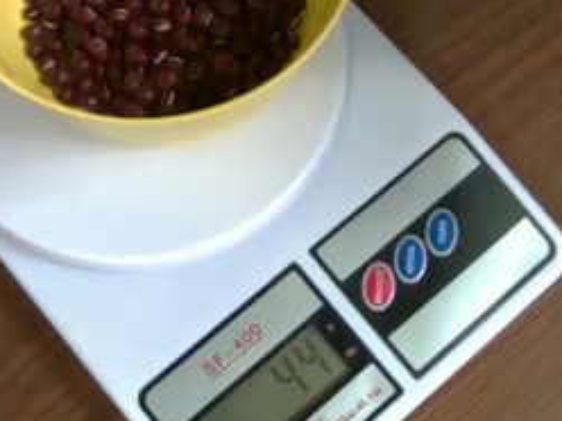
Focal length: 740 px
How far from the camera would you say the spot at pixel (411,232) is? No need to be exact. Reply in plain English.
The depth is 249 mm.
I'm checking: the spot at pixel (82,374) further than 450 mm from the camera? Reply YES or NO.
NO
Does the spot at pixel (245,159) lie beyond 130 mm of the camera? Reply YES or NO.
YES
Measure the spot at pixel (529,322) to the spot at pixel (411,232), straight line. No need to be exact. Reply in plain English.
Around 57 mm.
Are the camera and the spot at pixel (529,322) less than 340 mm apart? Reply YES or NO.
YES
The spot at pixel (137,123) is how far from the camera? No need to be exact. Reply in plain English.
I'd estimate 202 mm.
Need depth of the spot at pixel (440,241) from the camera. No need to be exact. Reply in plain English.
Roughly 250 mm.
